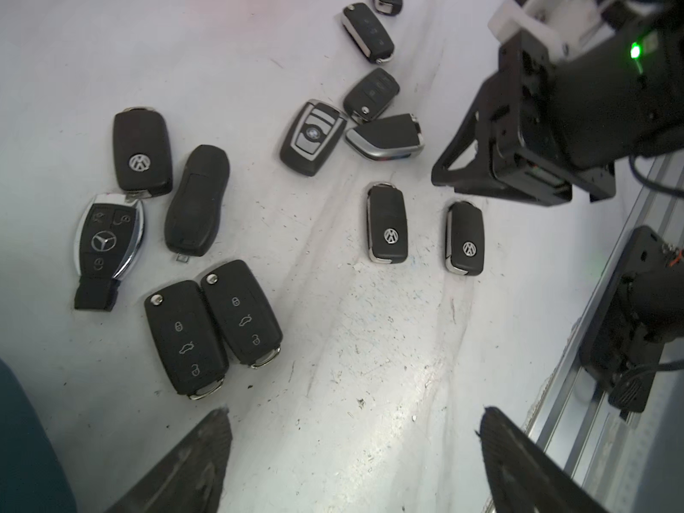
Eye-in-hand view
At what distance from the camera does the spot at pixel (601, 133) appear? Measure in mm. around 138 millimeters
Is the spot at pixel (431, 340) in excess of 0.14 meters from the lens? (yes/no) yes
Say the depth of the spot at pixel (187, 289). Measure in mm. around 186 millimeters
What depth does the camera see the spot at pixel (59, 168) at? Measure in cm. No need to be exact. around 20 centimeters
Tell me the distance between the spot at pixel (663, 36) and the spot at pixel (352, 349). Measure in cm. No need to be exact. around 22 centimeters
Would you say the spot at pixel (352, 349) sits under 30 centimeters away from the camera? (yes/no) yes
